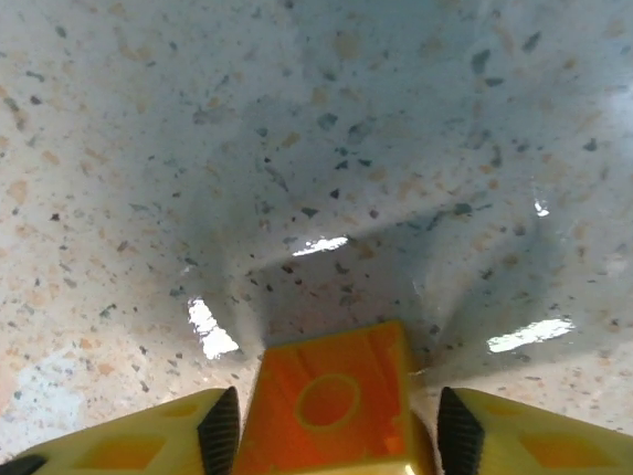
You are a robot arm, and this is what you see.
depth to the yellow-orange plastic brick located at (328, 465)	69 mm
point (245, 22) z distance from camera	63 mm
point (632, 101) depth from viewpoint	63 mm
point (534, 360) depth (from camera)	91 mm
